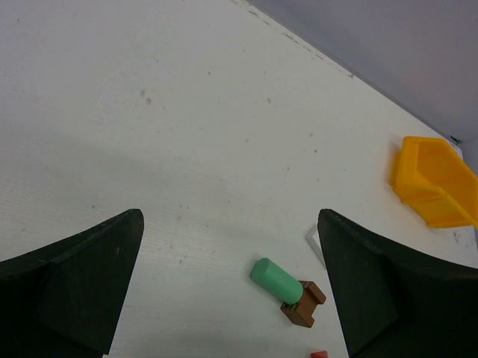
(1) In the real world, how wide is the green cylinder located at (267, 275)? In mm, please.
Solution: around 29mm
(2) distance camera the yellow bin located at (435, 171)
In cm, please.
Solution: around 60.8cm
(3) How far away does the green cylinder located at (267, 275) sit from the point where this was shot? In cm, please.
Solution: around 32.3cm
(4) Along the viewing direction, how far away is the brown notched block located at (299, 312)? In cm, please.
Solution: around 33.1cm
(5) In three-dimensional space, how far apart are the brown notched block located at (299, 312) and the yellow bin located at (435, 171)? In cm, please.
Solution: around 47.1cm
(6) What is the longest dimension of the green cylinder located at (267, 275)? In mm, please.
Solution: around 66mm
